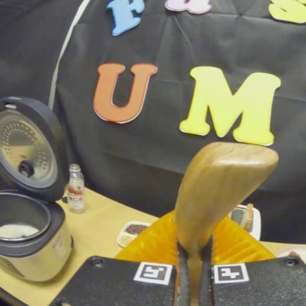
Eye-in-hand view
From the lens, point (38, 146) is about 371 millimetres away.
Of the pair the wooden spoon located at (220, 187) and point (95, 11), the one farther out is point (95, 11).
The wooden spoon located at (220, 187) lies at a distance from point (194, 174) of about 13 millimetres.
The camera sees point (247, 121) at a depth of 649 millimetres.
